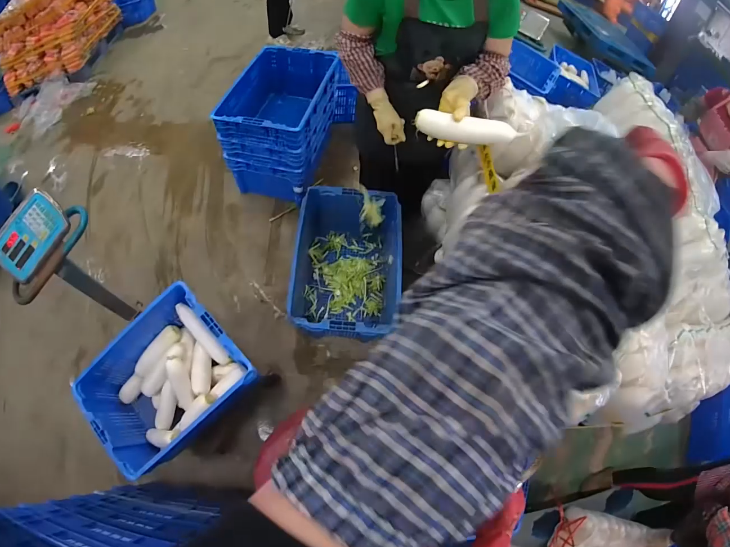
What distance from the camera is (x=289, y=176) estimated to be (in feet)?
5.006

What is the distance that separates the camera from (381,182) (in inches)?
55.39

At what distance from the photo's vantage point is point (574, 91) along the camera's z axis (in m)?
2.151

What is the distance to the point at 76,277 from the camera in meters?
0.837

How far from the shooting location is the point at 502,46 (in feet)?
2.419

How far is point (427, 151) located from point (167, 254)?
1.355m

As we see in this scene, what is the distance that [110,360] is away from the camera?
935 millimetres

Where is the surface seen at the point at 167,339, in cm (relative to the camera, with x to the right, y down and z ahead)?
(-70.8, 24.5, 108.9)

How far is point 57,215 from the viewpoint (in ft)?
2.116

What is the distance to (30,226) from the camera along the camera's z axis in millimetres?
583

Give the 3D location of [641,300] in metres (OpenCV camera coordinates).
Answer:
(0.139, 0.015, 0.131)

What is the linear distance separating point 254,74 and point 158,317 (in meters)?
1.266

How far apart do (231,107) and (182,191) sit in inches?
25.46

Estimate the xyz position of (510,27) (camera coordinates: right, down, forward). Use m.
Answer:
(0.406, -0.651, 0.692)

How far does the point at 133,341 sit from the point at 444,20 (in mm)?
1331

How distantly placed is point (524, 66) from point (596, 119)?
0.962m

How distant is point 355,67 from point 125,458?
4.635 feet

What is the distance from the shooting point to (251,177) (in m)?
1.586
